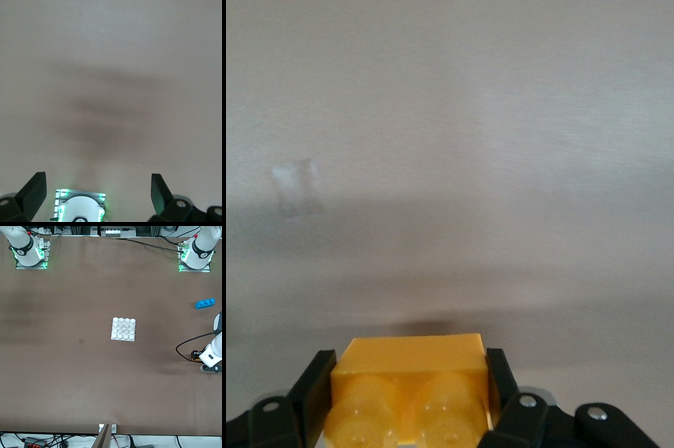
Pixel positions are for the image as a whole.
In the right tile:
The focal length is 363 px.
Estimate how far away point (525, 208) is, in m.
0.193
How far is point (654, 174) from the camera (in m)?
0.190
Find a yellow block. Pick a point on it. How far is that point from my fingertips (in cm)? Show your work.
Where the fingertips would meet: at (411, 364), depth ≈ 16.4 cm
Yellow block: at (410, 369), depth ≈ 14.0 cm
Forward = object depth - fingertip depth = 14.0 - 16.4 = -2.4 cm
Right of the fingertips ≈ 0.1 cm
Down from the fingertips ≈ -0.8 cm
Distance = sqrt(forward^2 + right^2 + down^2) = sqrt((-2.4)^2 + 0.1^2 + (-0.8)^2) = 2.5 cm
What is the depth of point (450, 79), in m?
0.185
